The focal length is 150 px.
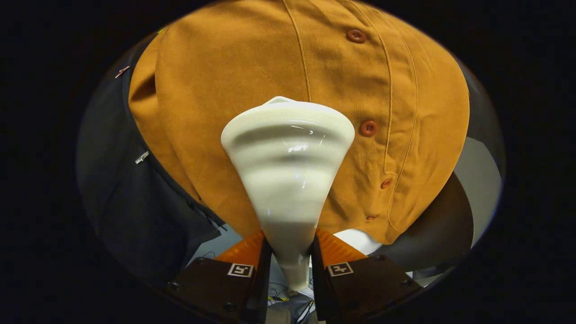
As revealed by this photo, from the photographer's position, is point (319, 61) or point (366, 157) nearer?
point (319, 61)

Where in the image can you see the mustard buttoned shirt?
(252, 58)

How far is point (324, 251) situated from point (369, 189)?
0.292ft

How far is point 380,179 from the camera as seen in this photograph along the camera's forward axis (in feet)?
0.436

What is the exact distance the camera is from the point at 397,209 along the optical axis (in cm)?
16.2

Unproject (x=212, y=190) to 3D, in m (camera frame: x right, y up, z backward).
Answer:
(-0.086, -0.027, -0.143)

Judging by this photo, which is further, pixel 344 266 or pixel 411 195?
pixel 411 195

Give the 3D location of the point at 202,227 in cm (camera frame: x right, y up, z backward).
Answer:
(-69.8, -54.0, -92.0)

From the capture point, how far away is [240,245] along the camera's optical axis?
0.326 ft

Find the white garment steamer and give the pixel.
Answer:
[288,153]

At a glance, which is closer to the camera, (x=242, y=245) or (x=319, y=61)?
(x=319, y=61)

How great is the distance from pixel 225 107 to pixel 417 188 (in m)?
0.233

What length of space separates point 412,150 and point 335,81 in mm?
109

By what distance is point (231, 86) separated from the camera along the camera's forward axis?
0.083 m

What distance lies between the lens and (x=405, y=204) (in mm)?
155

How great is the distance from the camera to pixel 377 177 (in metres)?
0.132

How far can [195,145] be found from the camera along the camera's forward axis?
0.111 metres

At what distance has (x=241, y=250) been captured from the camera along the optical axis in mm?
92

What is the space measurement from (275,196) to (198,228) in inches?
47.12
